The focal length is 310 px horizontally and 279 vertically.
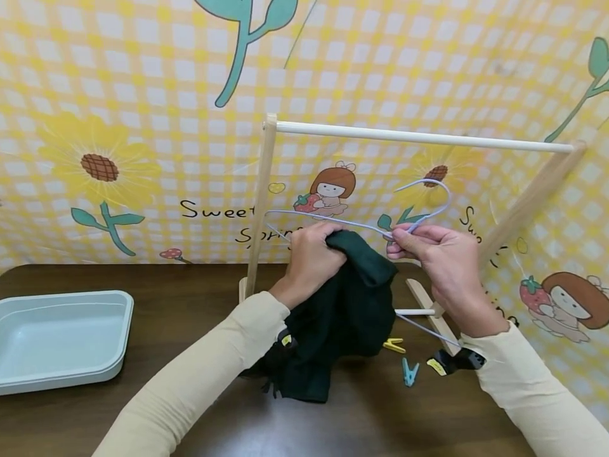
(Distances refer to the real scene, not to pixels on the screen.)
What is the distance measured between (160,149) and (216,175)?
9.6 centimetres

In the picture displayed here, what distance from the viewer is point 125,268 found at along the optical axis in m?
0.707

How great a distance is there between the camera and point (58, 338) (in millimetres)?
488

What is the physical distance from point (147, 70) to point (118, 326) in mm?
432

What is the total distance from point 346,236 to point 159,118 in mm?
322

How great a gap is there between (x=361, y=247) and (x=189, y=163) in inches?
12.06

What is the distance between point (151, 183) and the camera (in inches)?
19.97

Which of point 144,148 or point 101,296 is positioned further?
point 101,296

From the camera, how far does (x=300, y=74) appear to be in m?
0.431

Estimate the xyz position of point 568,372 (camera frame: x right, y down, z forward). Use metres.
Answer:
(0.434, 0.265, 0.547)

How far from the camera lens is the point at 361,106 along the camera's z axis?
0.505 metres

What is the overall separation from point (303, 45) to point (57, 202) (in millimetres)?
493

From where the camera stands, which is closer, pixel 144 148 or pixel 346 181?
pixel 144 148

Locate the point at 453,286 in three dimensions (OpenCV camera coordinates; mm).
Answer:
(164, 72, 358)

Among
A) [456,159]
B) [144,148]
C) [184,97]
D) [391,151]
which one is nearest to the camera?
[184,97]

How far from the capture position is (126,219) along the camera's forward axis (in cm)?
57.3

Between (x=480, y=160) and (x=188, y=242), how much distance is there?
63.4 centimetres

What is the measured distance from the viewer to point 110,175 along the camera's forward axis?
0.488 m

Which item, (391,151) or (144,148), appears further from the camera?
(391,151)

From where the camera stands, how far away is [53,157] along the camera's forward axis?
1.517 ft

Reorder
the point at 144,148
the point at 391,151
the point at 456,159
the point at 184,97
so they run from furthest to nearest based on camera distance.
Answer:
the point at 456,159
the point at 391,151
the point at 144,148
the point at 184,97

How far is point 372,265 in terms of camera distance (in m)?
0.421

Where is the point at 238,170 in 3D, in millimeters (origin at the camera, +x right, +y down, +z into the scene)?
(-111, -108, 513)
